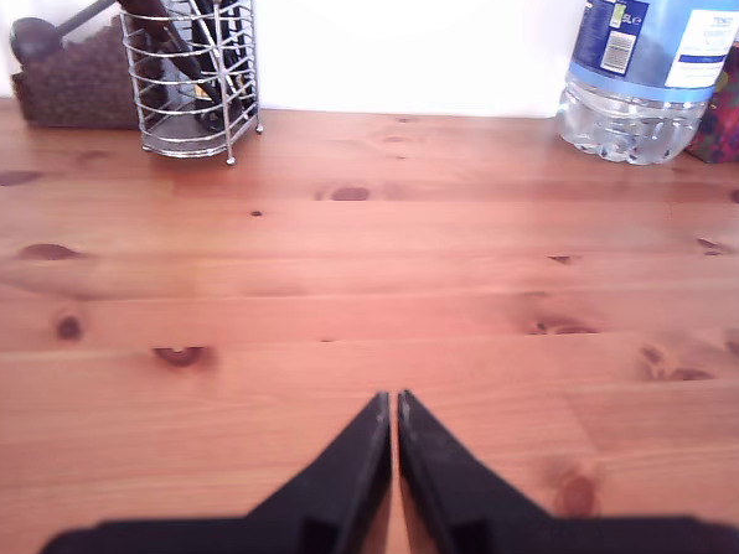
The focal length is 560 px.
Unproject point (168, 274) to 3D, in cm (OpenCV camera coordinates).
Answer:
(-14.0, -0.2, 39.0)

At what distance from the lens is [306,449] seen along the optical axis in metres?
0.280

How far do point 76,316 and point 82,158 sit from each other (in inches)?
9.63

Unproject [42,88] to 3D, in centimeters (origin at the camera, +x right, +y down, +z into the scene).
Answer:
(-32.0, -18.5, 55.4)

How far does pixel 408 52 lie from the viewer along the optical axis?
2.164 ft

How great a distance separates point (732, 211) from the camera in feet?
1.814

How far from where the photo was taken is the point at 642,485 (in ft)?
0.918

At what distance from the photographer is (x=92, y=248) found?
408 millimetres

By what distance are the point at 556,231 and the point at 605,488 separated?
0.261 meters

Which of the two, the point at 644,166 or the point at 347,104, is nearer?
the point at 644,166

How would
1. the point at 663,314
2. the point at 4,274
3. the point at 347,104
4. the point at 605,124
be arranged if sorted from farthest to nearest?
the point at 347,104 → the point at 605,124 → the point at 663,314 → the point at 4,274

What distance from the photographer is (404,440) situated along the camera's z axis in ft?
0.337

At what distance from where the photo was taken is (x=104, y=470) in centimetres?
26.1

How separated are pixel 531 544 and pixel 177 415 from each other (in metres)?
0.268

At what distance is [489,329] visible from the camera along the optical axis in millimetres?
372

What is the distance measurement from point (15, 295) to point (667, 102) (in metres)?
0.610

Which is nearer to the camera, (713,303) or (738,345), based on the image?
(738,345)

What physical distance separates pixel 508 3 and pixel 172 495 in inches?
24.31

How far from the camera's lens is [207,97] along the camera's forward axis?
0.534 metres

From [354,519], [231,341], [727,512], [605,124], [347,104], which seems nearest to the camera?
[354,519]

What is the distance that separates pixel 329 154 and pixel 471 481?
1.732ft

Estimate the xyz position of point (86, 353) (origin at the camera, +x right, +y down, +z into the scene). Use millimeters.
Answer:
(-162, 44, 321)

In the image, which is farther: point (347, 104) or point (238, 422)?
point (347, 104)
